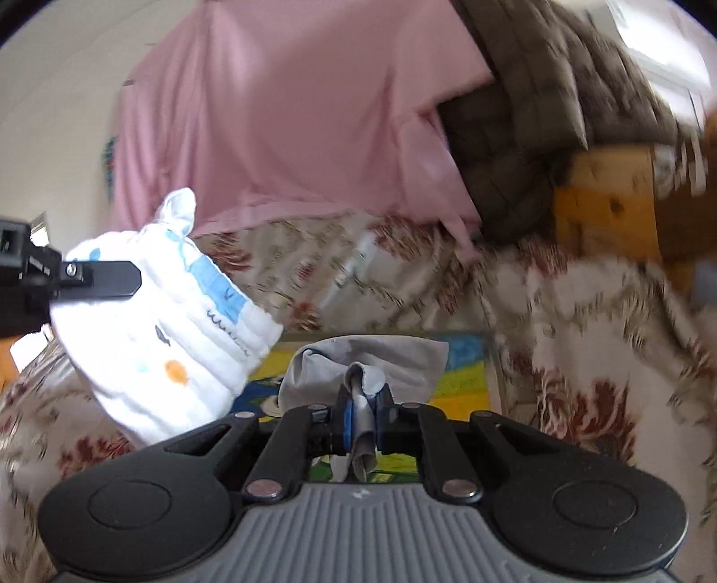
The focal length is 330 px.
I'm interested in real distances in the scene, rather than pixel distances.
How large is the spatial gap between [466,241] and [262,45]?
91.7 cm

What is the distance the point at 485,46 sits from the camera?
0.472 metres

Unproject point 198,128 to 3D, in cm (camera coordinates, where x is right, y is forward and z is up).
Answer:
(-52.0, 84.7, 57.8)

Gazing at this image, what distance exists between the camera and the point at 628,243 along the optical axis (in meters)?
0.345

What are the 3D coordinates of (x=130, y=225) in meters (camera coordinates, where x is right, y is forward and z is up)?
(-0.801, 0.916, 0.294)

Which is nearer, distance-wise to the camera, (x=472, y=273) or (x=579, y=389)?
(x=579, y=389)

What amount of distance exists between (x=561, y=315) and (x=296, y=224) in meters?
0.525

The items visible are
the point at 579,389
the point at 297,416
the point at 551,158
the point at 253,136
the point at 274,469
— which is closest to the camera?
the point at 274,469

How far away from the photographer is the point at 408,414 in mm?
93

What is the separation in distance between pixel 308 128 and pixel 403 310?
670 millimetres

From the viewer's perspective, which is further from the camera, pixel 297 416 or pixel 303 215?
pixel 303 215

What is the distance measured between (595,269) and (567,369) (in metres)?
0.153

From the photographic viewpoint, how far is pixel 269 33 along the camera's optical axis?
77.5 cm

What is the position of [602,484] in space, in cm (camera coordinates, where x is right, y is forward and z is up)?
(4.8, 4.7, -3.5)

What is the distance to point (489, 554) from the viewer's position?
1.49 inches

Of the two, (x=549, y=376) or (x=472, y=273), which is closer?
(x=549, y=376)

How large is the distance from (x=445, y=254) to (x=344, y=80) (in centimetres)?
66.2

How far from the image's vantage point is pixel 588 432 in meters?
0.220

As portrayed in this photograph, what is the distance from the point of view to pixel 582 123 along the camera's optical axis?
1.218 ft

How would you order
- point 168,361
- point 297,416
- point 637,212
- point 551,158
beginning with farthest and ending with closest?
point 551,158 > point 637,212 > point 168,361 > point 297,416

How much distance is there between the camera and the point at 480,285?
528mm

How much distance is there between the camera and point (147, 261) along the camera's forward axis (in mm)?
148

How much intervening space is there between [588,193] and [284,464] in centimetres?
57.4
